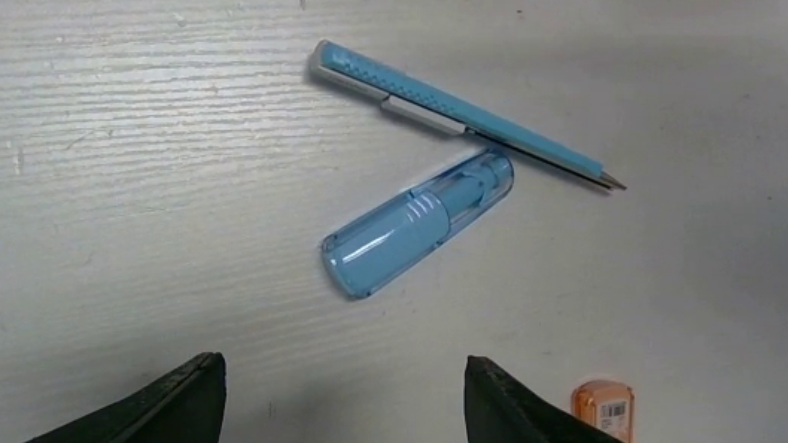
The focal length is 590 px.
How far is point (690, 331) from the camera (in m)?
0.286
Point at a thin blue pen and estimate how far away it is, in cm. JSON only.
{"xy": [464, 115], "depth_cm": 21.9}
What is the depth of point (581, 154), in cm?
23.9
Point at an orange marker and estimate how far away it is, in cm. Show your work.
Pixel: (604, 404)
Edges: (574, 388), (633, 417)
Apparent size = √((633 - 574)² + (417 - 388)²) = 66 px
Real size ≈ 2.9 cm
Distance from the camera = focal length · real size / apparent size = 590 · 2.9 / 66 = 25.9 cm
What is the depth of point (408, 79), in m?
0.212
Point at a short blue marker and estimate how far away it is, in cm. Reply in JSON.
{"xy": [416, 222], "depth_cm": 22.1}
